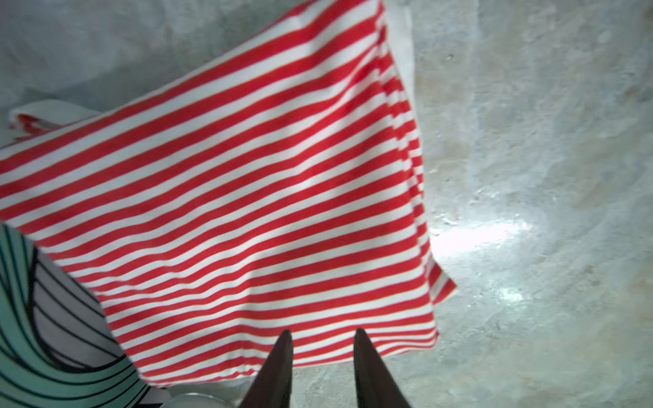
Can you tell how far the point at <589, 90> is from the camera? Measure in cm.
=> 11.6 cm
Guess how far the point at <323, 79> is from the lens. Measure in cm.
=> 9.6 cm
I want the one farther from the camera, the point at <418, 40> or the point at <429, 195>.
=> the point at <429, 195>
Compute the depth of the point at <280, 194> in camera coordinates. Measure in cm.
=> 11.7 cm
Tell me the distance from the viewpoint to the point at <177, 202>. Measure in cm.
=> 11.7 cm
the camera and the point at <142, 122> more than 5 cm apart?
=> yes
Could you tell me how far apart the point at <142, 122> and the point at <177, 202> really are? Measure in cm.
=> 3.7 cm
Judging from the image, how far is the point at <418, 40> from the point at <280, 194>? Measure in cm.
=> 9.7 cm
